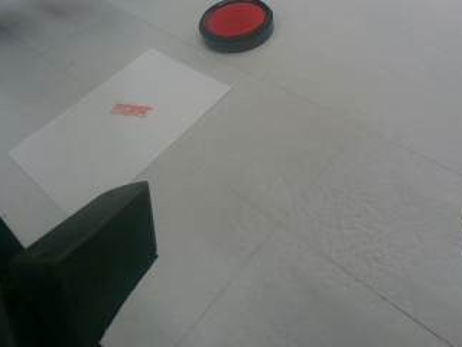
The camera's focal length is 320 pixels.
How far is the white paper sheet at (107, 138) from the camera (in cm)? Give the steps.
Physical size ≈ 14.6 cm
Edge pixels: (42, 186), (198, 72)
Size in the image = √((198 − 42)² + (186 − 72)²) = 193 px
Distance = focal length × physical size / size in the image = 320 × 14.6 / 193 = 24.2 cm
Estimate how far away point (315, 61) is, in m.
0.263
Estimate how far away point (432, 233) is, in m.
0.175
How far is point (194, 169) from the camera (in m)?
0.215
